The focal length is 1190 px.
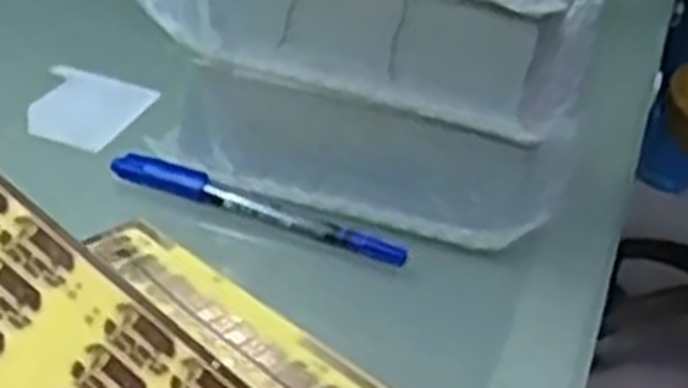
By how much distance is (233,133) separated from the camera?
0.517 meters

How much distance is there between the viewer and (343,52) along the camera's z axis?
487 millimetres

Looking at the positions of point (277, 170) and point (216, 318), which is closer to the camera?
point (216, 318)

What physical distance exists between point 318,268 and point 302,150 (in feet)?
0.169

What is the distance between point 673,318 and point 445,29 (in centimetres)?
117.3

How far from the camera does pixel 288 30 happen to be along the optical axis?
0.489 meters

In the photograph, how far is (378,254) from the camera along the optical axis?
50.4 cm

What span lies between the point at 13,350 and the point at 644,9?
66.0 centimetres

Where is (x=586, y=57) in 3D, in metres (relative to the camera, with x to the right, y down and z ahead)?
(0.105, -0.059, 0.519)

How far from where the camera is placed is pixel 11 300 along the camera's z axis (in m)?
0.265

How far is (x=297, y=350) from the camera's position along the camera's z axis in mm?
444

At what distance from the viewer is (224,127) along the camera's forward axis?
0.517 metres

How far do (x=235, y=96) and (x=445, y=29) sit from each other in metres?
0.098

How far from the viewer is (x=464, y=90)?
0.477 meters

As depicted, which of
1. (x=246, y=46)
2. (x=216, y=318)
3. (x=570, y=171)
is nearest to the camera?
(x=216, y=318)

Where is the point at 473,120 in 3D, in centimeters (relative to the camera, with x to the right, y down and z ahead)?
(5.2, -3.0, 48.4)

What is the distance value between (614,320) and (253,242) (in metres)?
1.124

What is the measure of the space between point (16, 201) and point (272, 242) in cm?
23.8

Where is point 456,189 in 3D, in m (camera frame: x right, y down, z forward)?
(0.048, -0.002, 0.508)

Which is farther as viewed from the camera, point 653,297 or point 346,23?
point 653,297

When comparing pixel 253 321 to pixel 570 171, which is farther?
pixel 570 171

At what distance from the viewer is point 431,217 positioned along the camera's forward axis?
51.5 centimetres

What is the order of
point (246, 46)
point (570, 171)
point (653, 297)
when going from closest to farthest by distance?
point (246, 46) → point (570, 171) → point (653, 297)
